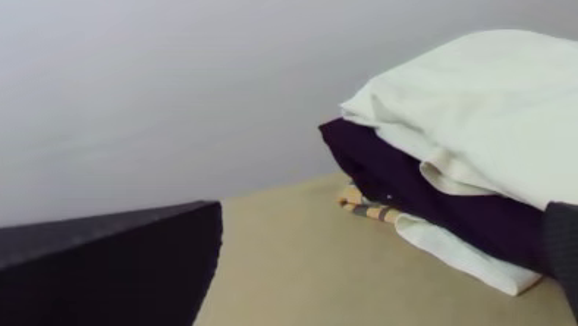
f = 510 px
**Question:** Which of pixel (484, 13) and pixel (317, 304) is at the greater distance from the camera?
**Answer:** pixel (484, 13)

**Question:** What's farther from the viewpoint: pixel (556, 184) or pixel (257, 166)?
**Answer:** pixel (257, 166)

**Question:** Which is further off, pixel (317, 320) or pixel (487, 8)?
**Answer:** pixel (487, 8)

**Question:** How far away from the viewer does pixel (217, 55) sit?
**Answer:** 25.0 inches

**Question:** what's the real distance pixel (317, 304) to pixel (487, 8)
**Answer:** 17.3 inches

